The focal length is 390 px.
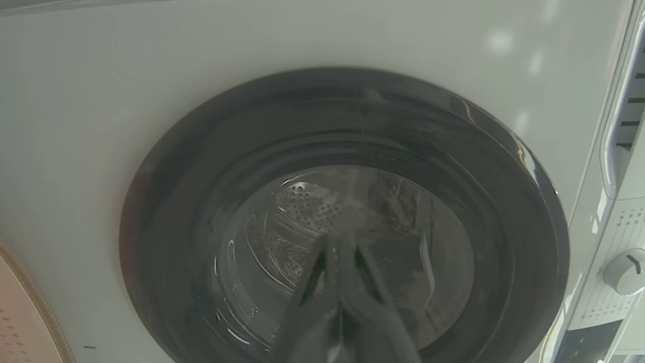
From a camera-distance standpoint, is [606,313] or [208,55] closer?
[208,55]

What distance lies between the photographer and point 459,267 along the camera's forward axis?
0.417m

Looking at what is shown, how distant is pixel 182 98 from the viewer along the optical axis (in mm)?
364

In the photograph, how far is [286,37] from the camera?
32.8 centimetres

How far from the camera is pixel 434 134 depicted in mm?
330

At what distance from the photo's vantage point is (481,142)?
0.326 meters

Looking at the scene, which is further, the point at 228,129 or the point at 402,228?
the point at 402,228

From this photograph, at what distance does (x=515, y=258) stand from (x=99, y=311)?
0.520m

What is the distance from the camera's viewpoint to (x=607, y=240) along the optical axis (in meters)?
0.409

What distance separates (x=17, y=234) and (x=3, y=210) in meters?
0.033

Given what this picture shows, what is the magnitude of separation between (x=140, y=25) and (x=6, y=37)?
131 mm

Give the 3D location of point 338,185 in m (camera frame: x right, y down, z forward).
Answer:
(0.018, 0.005, 0.412)

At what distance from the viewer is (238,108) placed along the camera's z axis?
0.333 meters

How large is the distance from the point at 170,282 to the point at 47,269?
192 millimetres

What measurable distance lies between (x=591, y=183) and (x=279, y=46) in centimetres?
32.6

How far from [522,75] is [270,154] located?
0.721 ft

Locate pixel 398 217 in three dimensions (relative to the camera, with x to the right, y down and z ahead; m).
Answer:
(0.082, 0.039, 0.422)

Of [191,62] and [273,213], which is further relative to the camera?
[273,213]

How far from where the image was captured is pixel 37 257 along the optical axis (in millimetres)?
494

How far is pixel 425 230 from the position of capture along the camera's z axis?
0.417 meters

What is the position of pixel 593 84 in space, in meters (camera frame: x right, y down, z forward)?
(0.225, -0.081, 0.318)
